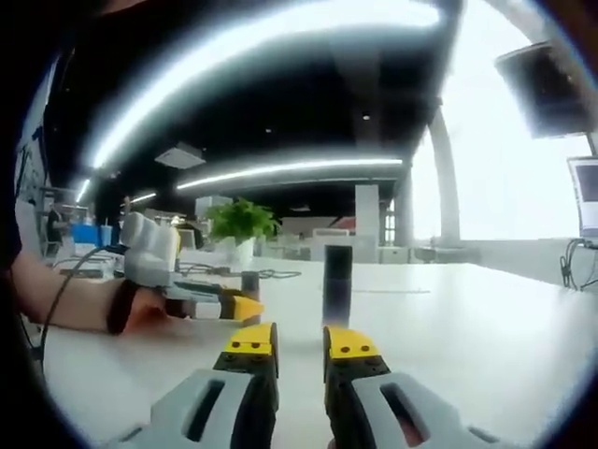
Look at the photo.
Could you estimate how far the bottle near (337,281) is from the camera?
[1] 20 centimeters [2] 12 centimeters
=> [1]
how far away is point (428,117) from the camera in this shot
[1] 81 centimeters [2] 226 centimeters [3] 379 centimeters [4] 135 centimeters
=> [2]
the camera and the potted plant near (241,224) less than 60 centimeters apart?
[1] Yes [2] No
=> [2]
